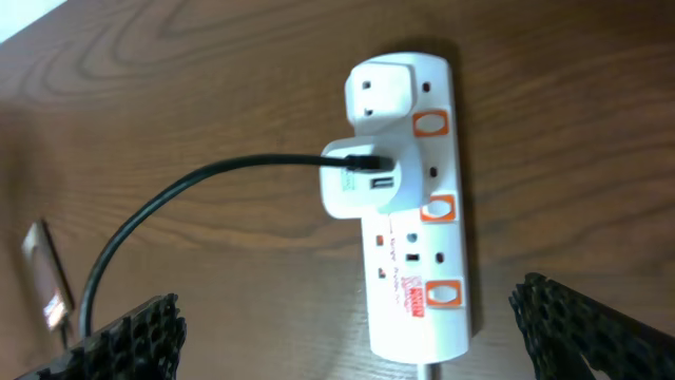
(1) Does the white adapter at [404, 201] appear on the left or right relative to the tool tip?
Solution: right
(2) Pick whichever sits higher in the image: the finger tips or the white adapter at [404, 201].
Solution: the white adapter at [404, 201]
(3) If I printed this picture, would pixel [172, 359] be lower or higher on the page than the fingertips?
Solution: lower
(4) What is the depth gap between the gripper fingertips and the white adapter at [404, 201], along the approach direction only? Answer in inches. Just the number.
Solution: 4.0
